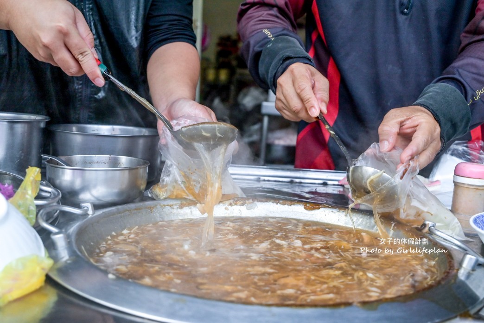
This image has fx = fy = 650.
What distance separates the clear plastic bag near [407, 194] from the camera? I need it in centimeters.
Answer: about 109.3 cm
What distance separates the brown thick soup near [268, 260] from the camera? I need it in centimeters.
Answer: about 96.3 cm
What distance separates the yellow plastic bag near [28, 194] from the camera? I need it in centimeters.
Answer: about 86.7 cm
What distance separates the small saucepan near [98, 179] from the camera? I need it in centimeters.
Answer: about 105.5 cm
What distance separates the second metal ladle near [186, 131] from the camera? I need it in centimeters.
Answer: about 110.7 cm
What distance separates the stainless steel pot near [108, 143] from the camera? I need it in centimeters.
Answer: about 121.3 cm
